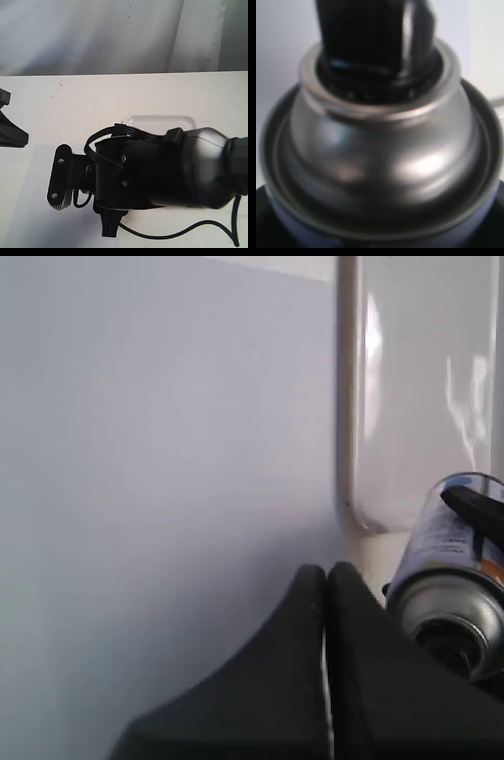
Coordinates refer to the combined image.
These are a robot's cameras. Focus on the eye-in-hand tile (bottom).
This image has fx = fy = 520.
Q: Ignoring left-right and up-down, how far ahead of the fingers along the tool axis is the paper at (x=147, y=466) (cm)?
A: 14.7 centimeters
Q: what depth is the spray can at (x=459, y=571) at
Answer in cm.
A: 21.1 centimeters
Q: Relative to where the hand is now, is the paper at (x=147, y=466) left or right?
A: Left
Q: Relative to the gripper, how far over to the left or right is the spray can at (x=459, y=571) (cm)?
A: Right by 5.4 centimeters
